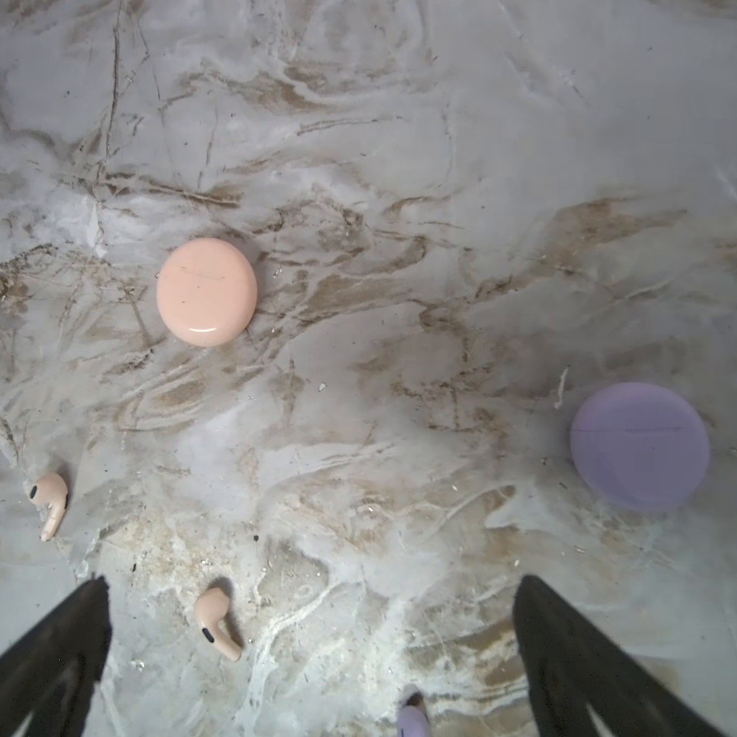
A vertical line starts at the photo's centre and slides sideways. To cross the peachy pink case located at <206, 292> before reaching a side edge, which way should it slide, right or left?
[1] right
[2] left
2
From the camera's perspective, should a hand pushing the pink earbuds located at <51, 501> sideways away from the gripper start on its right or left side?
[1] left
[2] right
2
